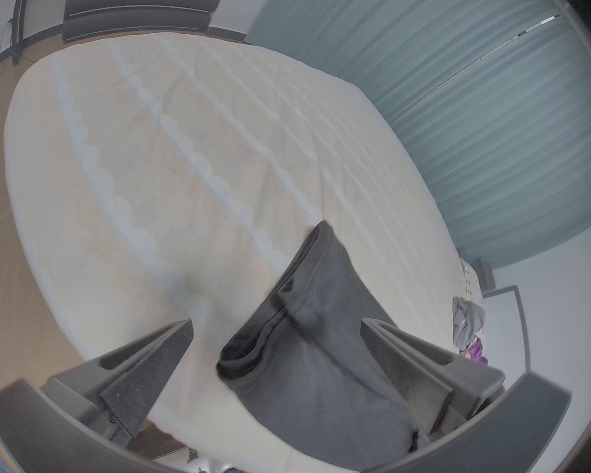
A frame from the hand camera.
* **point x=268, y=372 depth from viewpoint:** 4 inches
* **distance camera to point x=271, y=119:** 9 inches
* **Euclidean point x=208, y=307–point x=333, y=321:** 4 inches
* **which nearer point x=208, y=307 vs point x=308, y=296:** point x=208, y=307
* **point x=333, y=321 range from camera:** 6 inches
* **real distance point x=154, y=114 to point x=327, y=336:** 10 inches
